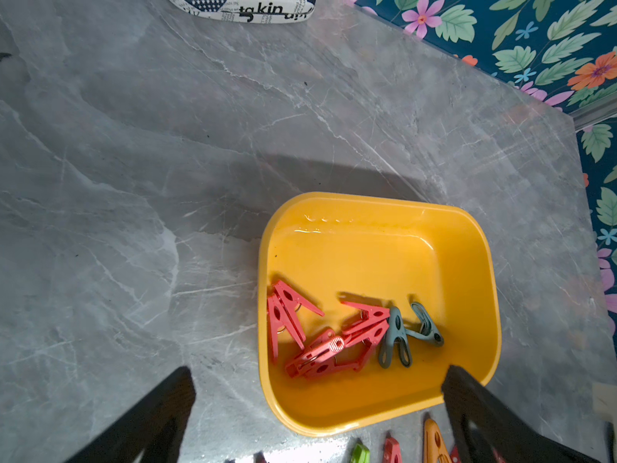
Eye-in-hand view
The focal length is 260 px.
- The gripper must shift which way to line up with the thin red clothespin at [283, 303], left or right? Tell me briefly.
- I'd say left.
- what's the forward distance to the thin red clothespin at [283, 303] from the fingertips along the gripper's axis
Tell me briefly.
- Close to 11.6 centimeters.
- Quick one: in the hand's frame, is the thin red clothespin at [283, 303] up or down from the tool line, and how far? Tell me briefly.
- It's 6.8 centimeters down in the gripper's frame.
